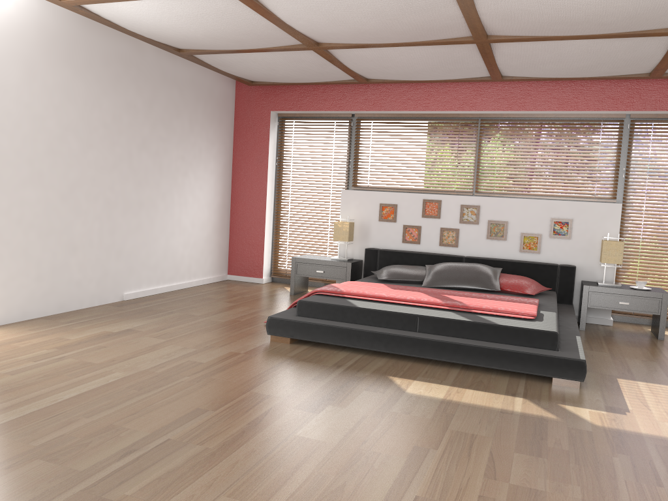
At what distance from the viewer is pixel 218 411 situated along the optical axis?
286cm

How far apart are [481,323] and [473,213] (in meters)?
2.43

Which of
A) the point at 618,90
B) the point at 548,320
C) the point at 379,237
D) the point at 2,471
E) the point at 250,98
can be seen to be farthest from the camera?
the point at 250,98

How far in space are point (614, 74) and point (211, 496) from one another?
199 inches

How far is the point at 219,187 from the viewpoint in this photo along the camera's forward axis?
6.98 metres

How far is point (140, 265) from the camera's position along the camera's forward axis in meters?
5.74

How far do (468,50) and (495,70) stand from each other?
71 cm

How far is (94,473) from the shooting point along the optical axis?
85.1 inches

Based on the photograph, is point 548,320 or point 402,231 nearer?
point 548,320

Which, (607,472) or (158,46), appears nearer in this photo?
(607,472)

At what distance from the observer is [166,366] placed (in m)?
3.54

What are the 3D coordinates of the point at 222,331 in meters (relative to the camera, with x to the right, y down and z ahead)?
(-0.88, 0.63, 4.54)

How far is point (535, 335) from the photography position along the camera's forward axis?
12.4 feet

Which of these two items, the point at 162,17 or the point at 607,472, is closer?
the point at 607,472

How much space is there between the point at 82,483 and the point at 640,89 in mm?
5733

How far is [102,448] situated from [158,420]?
13.8 inches

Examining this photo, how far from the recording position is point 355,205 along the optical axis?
21.5 ft

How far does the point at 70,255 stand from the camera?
489 cm

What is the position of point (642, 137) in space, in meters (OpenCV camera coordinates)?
(3.07, -1.12, 5.77)

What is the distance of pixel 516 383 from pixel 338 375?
1114 mm

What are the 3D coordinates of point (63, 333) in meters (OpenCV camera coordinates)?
(-1.95, 0.60, 4.18)

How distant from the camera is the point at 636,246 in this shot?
5.84 metres

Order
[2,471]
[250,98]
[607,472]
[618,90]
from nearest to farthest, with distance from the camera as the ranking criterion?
[2,471], [607,472], [618,90], [250,98]
